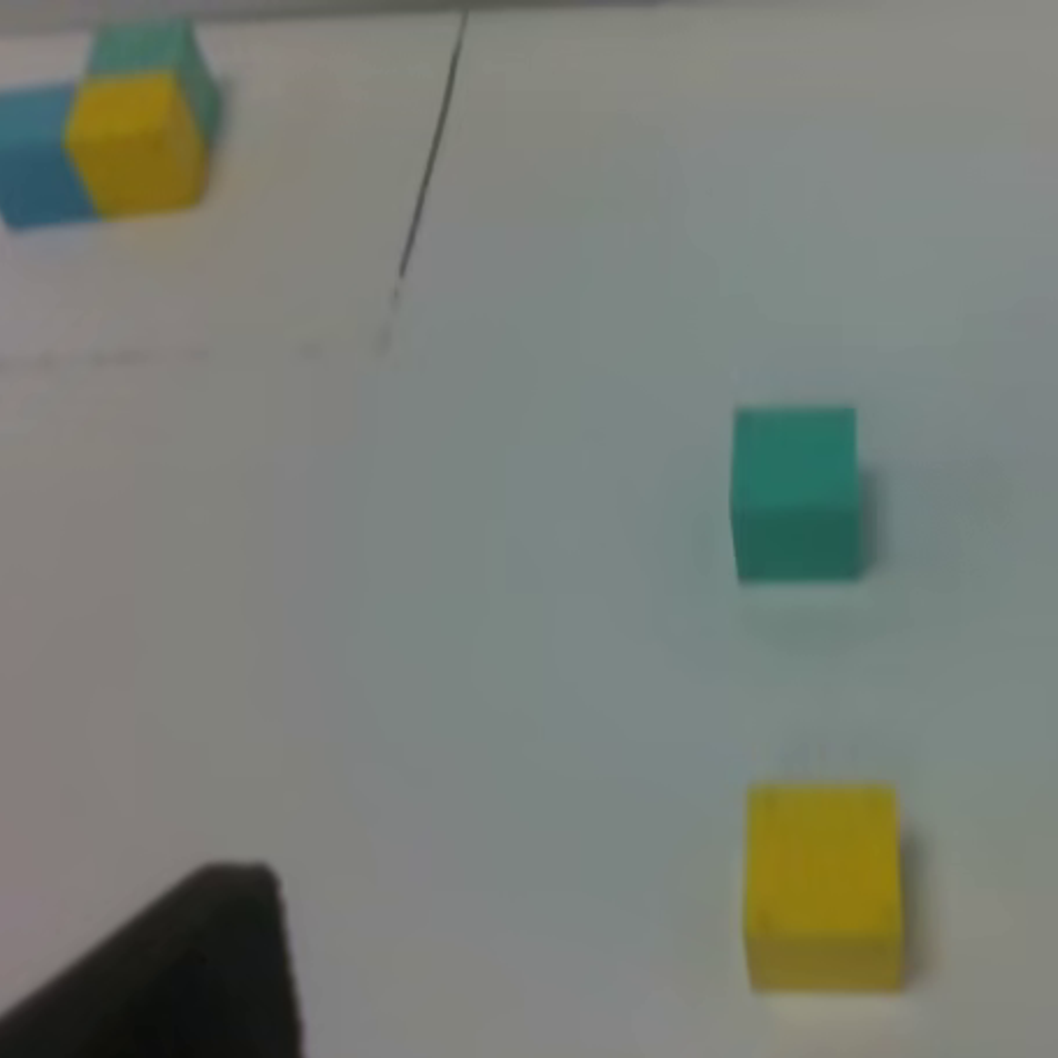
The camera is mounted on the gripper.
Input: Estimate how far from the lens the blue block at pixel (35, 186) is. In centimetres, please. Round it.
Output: I'd say 57 cm.
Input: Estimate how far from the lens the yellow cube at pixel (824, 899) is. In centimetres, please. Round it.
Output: I'd say 34 cm.
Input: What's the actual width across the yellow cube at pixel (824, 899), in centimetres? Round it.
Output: I'd say 4 cm.
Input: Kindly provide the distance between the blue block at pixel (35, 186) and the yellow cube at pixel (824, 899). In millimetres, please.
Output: About 445 mm.
